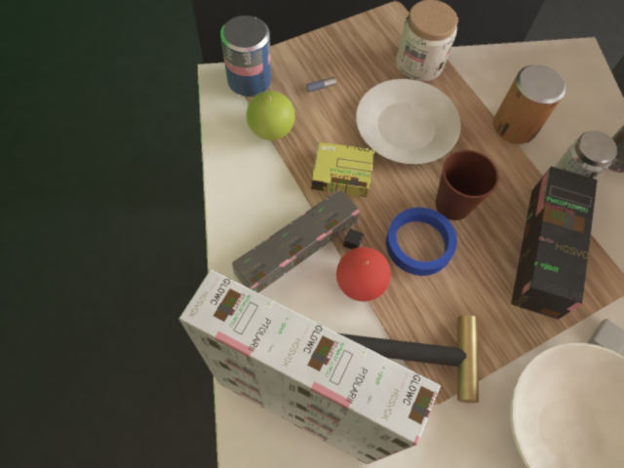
Which of these two is further from the camera: the spot at pixel x=8, y=245, the box near x=295, y=242? Answer: My answer is the spot at pixel x=8, y=245.
Is the spot at pixel x=588, y=13 further away from the camera than the charger near x=608, y=336? Yes or no? Answer: Yes
Does the spot at pixel x=615, y=406 fall at a range of less than 12 in from the camera? Yes or no? Answer: No
Not the pixel distance, the real one: how far is the spot at pixel x=8, y=245 from the charger near x=608, y=336? Answer: Straight line: 68.2 in.
What is the depth value of the spot at pixel x=602, y=237? Answer: Looks like 32.5 in.
Is the spot at pixel x=28, y=186 in front of the spot at pixel x=377, y=318, as seen from the camera? Yes or no? Answer: No
